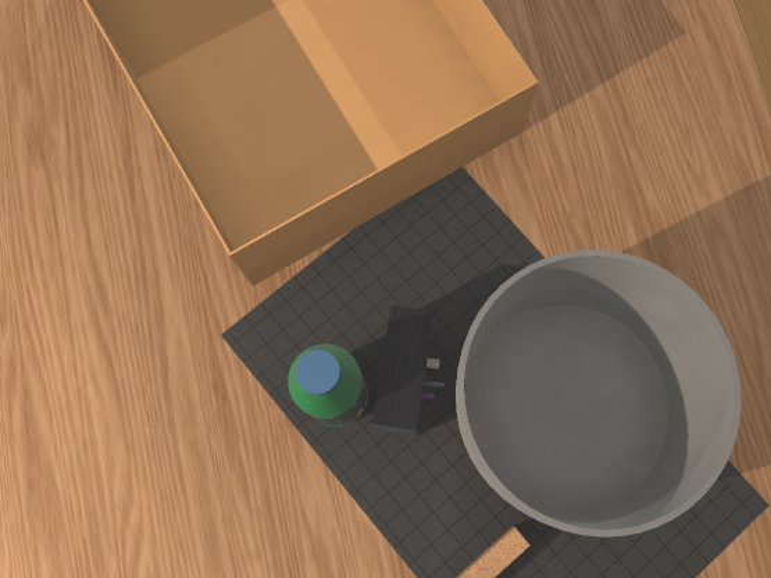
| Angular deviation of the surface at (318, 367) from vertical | 90° |
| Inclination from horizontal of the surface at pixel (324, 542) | 0° |
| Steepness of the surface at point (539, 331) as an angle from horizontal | 0° |
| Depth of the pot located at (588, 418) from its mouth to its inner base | 0.148 m |
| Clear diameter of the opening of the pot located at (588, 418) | 0.191 m |
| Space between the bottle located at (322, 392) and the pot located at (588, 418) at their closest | 0.070 m |
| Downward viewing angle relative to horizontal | 78° |
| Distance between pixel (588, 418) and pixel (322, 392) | 0.265 m |
